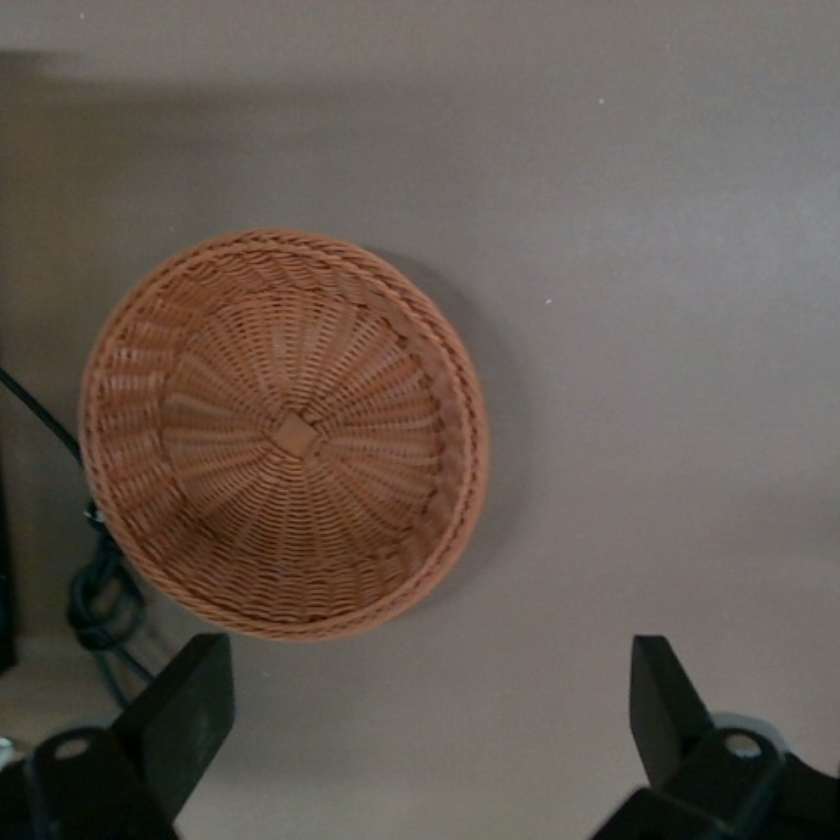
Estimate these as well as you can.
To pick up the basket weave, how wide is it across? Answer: 289 millimeters
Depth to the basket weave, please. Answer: 512 millimeters
